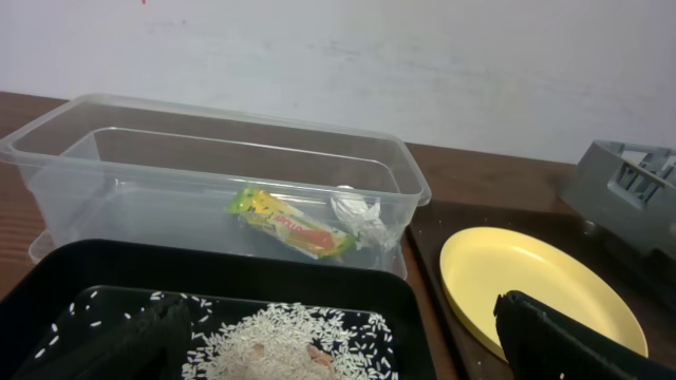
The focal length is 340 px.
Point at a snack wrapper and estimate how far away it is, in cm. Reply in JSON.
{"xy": [270, 215], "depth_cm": 27.0}
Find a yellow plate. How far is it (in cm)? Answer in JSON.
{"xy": [496, 262], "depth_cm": 37.9}
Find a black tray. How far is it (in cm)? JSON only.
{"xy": [123, 269], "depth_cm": 26.3}
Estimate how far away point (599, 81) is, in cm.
62.0
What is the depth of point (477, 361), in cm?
27.3
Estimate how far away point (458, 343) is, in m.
0.279
